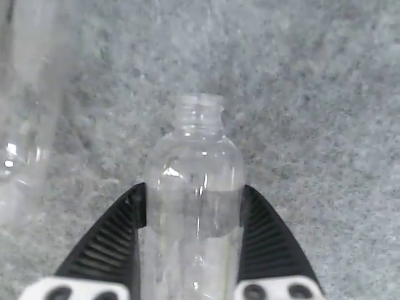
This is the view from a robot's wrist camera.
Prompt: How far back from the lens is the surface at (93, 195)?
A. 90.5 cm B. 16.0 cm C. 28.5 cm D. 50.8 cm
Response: B

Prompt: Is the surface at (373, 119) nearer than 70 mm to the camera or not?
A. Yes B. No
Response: B

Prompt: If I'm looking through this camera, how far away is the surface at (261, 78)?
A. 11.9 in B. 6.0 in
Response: B

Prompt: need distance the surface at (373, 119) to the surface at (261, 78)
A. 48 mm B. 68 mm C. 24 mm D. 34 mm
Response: B

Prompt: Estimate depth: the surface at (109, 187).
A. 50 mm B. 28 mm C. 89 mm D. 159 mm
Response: D

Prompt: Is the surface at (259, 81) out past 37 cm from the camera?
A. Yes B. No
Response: B

